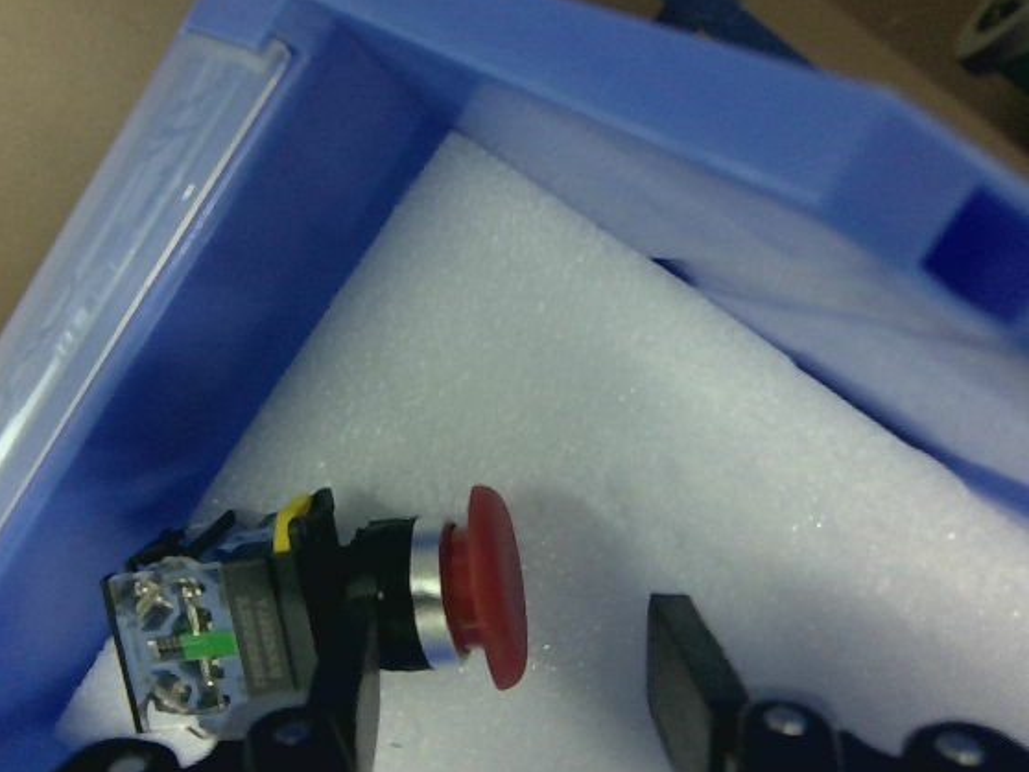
From end to end, how long is the red-capped button?
1) 3.5 cm
2) 5.0 cm
3) 1.7 cm
4) 2.4 cm
1
